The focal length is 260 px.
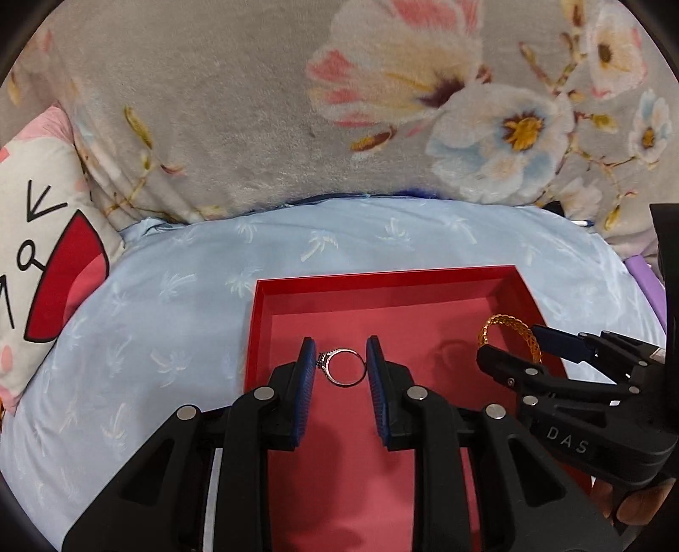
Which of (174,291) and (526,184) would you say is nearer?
(174,291)

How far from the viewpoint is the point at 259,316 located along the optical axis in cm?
19.4

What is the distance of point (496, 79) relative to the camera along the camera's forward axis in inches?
7.18

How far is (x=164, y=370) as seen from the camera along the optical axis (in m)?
0.196

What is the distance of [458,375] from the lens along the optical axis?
19.7 cm

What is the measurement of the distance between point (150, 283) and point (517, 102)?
1.580 ft

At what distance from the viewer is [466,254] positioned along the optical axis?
0.263 meters

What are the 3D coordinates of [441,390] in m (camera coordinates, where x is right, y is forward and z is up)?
(0.084, 0.189, -0.094)

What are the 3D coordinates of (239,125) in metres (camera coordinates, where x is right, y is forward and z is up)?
(-0.112, 0.242, 0.168)

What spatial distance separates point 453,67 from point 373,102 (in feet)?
0.319

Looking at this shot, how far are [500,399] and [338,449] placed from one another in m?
0.144

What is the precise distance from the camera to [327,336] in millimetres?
223

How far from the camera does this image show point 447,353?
0.210 meters

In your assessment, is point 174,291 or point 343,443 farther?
point 174,291

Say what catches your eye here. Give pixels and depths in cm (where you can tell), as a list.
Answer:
- bracelet (507, 324)
- cat-face cushion (38, 238)
- light blue patterned cloth (178, 297): 24.2 cm
- small silver ring (342, 366)
- red tray (384, 279): 21.5 cm
- grey floral blanket (340, 106): 23.4 cm

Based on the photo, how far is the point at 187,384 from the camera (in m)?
0.190

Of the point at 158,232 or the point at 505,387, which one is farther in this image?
the point at 158,232

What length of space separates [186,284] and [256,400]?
232 mm
